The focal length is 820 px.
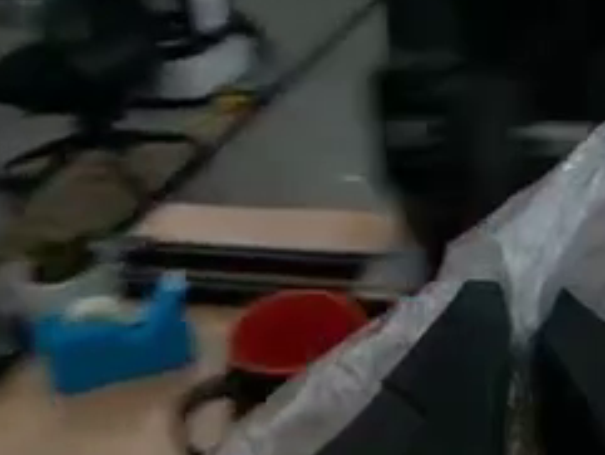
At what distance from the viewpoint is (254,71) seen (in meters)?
3.492

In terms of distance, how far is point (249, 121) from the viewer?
3.144 meters

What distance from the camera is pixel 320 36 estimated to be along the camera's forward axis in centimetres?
388.1

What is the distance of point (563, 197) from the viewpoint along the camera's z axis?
0.110 m

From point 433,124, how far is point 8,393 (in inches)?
20.81

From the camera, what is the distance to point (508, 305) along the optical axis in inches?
3.69

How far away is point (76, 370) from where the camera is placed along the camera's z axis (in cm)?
68.3

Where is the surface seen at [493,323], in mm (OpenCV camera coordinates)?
(21, 10, 88)

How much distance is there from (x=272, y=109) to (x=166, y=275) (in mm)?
2573

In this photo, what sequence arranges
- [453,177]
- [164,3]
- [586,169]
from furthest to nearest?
[164,3], [453,177], [586,169]

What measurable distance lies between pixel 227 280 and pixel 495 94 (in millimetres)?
525

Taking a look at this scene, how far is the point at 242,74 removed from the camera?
3.445 m

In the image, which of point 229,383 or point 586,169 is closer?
point 586,169

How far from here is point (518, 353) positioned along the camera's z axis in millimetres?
89

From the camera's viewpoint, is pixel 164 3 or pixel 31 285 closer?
pixel 31 285

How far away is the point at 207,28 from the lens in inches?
130.74

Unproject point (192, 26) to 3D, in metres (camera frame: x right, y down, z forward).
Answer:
(-0.425, -0.800, 3.294)

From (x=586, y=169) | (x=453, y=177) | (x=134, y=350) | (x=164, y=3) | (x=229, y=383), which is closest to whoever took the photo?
(x=586, y=169)

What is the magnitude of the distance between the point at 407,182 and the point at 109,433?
41.2 centimetres

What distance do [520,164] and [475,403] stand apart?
0.211 meters

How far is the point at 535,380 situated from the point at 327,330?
45.8cm

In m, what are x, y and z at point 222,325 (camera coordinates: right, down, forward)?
(-0.067, 0.085, 0.741)

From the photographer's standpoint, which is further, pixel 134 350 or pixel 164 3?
pixel 164 3
